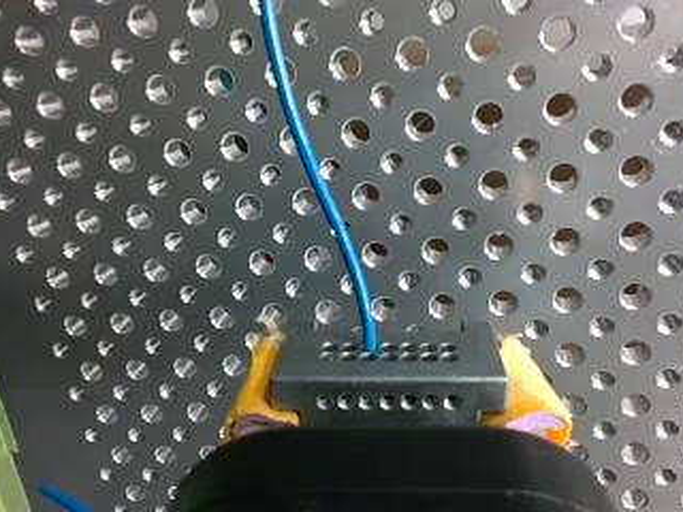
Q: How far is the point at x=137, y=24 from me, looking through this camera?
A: 20.1 cm.
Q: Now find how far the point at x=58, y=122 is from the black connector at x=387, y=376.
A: 15.9 cm.
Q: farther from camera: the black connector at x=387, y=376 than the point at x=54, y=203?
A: No.
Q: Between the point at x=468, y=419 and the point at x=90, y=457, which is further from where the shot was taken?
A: The point at x=90, y=457.
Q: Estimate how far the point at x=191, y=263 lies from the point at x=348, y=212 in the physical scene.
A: 6.1 cm.
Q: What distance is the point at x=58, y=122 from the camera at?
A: 22.0 cm.
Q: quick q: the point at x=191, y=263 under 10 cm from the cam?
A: No.
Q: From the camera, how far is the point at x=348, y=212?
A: 20.8 cm.
